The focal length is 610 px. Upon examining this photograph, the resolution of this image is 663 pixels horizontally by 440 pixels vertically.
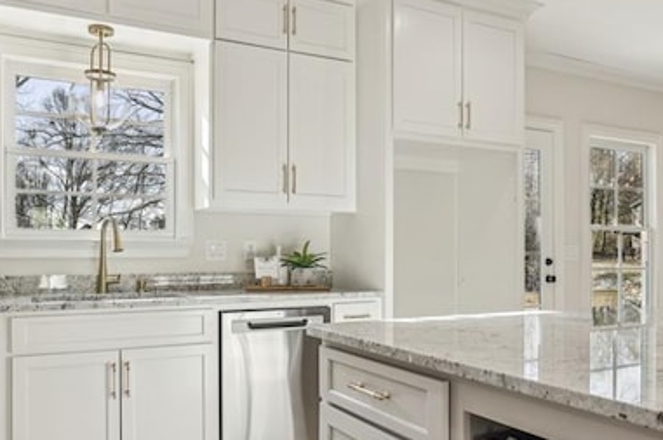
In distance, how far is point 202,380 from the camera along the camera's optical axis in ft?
9.44

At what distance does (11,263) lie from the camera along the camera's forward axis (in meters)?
3.03

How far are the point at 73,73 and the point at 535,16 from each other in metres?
2.77

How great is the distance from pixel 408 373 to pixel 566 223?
380 cm

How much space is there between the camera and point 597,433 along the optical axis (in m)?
0.92

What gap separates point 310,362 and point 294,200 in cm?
89

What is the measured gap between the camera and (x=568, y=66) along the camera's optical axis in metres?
4.79

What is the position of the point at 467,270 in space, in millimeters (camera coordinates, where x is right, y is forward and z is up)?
(862, 3886, -327)

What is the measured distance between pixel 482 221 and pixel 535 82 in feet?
4.75

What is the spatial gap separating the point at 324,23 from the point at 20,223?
1.95 m

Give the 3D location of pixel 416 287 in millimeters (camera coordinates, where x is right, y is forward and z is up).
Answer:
(529, 3786, -427)

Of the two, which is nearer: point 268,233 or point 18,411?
point 18,411

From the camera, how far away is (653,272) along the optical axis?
5.21m

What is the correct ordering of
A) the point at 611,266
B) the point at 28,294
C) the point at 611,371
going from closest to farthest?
the point at 611,371 < the point at 28,294 < the point at 611,266

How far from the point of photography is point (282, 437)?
9.96 feet

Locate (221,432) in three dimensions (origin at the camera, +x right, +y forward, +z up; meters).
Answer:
(-0.53, 2.90, -1.04)

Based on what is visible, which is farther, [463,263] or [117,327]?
[463,263]

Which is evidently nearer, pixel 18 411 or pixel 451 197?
pixel 18 411

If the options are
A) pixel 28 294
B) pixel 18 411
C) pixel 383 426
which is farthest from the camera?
pixel 28 294

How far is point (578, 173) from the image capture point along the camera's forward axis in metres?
4.84

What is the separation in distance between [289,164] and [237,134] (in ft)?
1.06

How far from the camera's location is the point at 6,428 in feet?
8.17

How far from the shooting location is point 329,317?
3.16 meters
